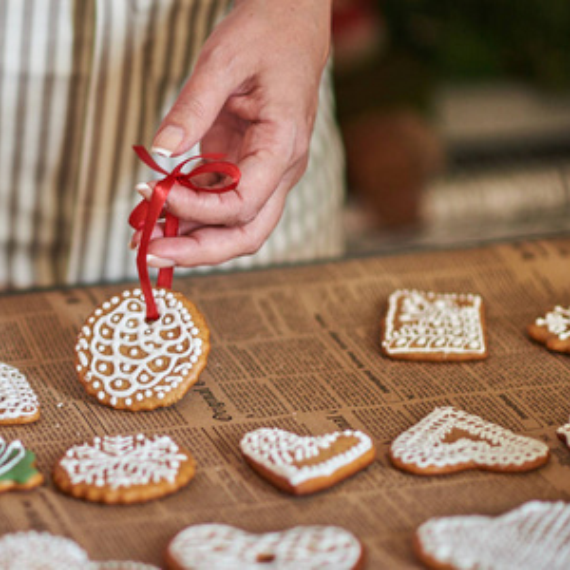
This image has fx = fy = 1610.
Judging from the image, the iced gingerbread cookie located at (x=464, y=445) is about 7 cm long.
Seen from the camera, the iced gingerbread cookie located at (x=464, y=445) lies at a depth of 77 cm.
